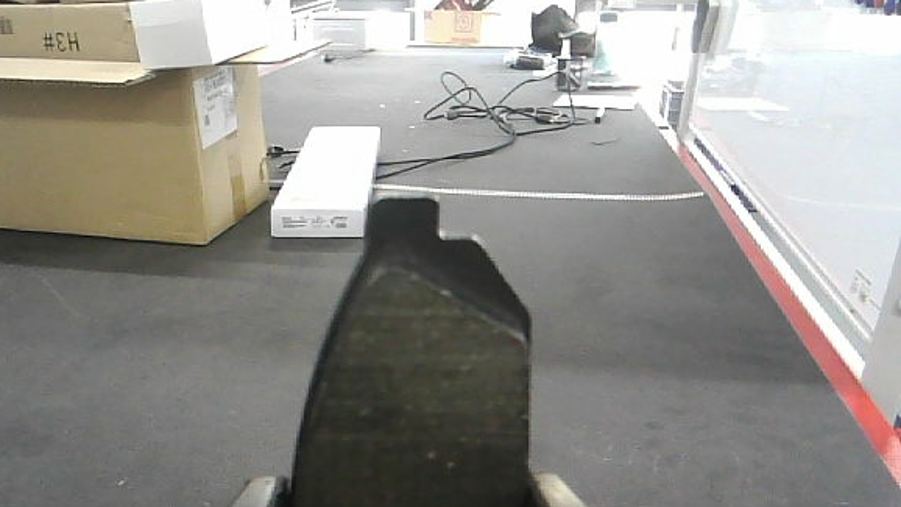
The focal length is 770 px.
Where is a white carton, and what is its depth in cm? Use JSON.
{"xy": [328, 177], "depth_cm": 124.4}
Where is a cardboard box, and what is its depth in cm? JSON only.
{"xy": [74, 139], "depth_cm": 105.6}
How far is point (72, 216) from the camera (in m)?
1.115
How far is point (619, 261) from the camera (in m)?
1.036
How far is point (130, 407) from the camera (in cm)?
70.9
